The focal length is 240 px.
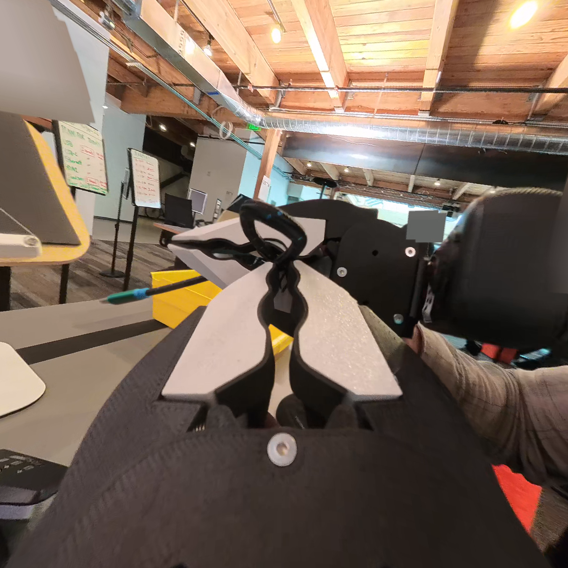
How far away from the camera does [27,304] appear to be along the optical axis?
1764 millimetres

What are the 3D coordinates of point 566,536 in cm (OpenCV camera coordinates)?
(49.0, 43.7, 41.3)

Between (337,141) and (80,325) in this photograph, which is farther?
(337,141)

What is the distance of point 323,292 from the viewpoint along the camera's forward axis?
0.331ft

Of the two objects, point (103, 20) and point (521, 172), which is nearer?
point (103, 20)

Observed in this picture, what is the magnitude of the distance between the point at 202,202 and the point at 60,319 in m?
3.489

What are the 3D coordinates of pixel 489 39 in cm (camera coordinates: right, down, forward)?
(216.0, -256.8, 250.6)

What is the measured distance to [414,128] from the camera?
10.405ft

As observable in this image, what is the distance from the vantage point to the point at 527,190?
0.060m

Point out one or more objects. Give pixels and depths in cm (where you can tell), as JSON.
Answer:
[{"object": "yellow bin", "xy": [181, 295]}, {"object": "worktop", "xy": [77, 325], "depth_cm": 42.9}]

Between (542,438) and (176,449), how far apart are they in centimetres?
37.8

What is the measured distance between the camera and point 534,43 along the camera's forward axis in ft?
7.961

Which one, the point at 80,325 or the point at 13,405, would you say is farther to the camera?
the point at 80,325

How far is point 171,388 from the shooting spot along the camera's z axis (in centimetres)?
6.4

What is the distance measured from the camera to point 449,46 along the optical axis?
8.811 ft

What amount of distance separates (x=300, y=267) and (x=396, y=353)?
5.9cm

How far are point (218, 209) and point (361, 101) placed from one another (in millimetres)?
2829

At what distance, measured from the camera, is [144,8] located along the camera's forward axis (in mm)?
2385
